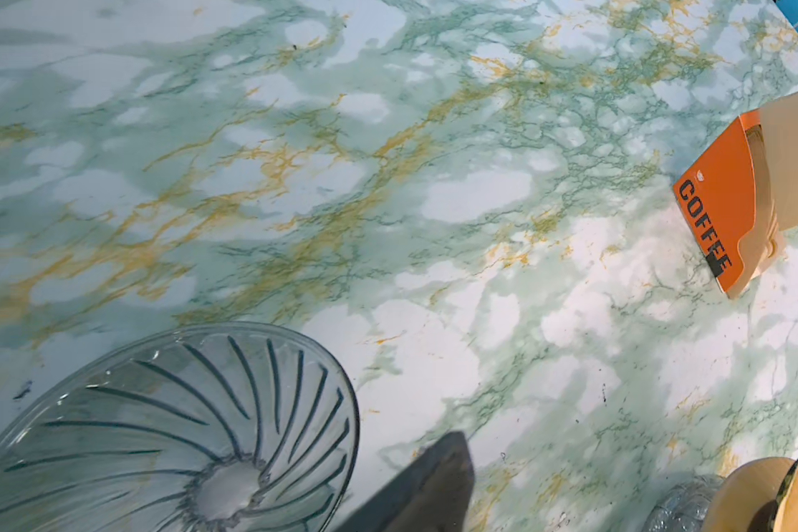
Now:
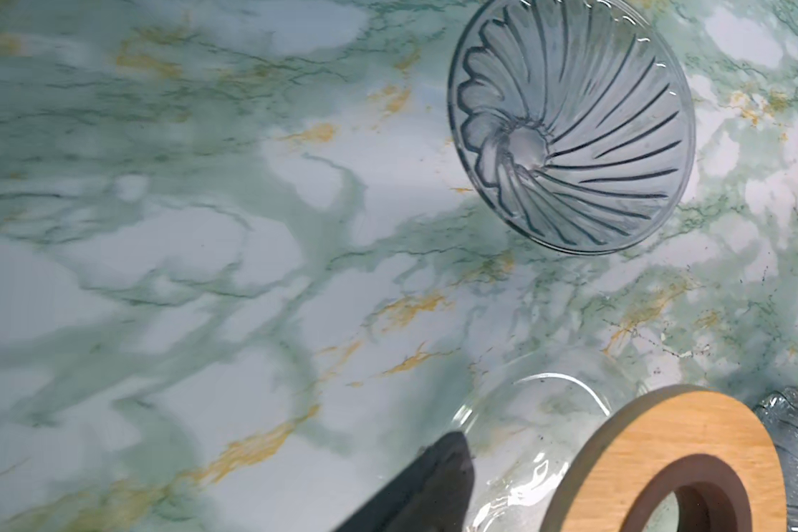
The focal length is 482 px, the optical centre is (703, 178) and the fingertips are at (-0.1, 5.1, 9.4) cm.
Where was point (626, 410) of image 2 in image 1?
out of view
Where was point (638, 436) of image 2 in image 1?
out of view
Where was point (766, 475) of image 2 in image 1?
out of view
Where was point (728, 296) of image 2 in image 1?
[568, 446]
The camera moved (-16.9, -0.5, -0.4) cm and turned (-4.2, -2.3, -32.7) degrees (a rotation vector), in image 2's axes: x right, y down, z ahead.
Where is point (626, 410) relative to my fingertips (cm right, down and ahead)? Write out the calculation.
Match in image 1: out of view, so can't triangulate
Depth ≈ 16.1 cm
Right of the camera ≈ -2.6 cm
Down from the camera ≈ 7.3 cm
Offset = (right, down, depth) − fingertips = (-2.6, 7.3, 16.1) − (-0.1, 5.1, 9.4) = (-2.5, 2.2, 6.7) cm
Between the fingers? no
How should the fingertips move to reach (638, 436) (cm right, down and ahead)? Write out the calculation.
Match in image 1: out of view, so can't triangulate
Depth ≈ 15.6 cm
Right of the camera ≈ -2.1 cm
Down from the camera ≈ 7.8 cm
Offset = (right, down, depth) − fingertips = (-2.1, 7.8, 15.6) − (-0.1, 5.1, 9.4) = (-2.0, 2.7, 6.2) cm
Between the fingers? no
